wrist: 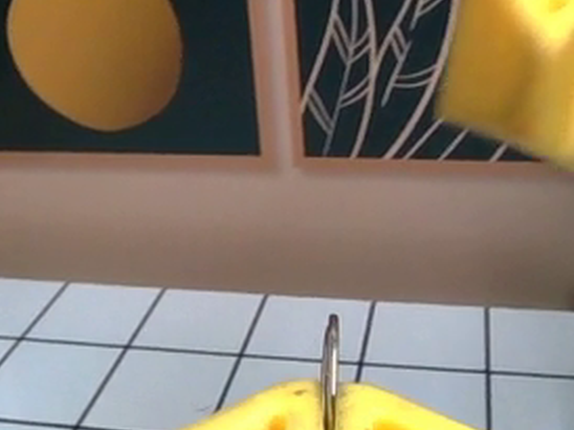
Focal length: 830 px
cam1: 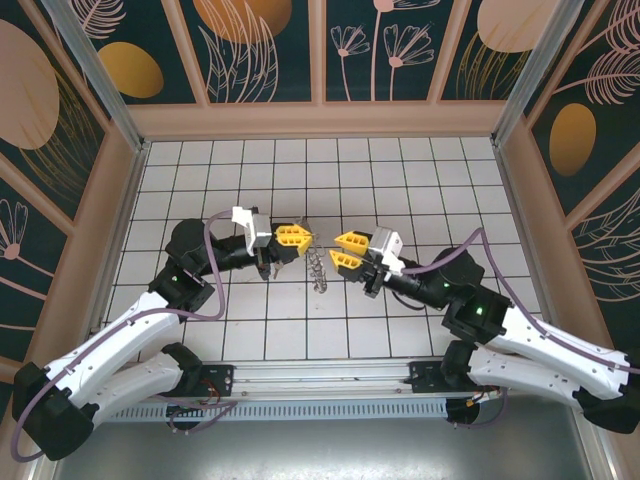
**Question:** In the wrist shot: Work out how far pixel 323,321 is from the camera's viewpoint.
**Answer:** 737 mm.

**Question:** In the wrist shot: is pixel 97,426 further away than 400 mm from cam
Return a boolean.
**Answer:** True

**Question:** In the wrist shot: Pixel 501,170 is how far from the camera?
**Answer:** 753 mm.

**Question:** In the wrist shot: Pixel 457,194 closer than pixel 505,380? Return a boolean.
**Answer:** False

